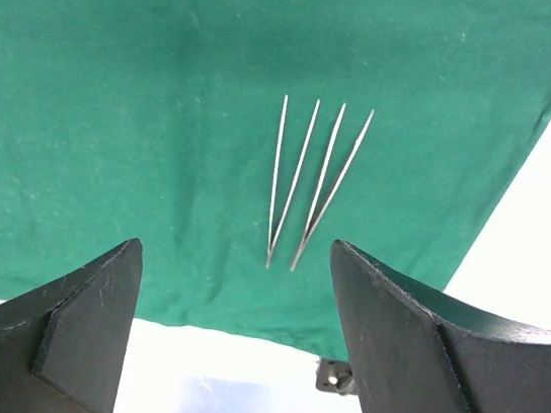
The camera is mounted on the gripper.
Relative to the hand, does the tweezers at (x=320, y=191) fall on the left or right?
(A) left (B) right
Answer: B
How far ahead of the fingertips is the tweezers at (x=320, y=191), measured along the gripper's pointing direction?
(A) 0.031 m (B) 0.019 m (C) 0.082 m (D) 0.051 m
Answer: C
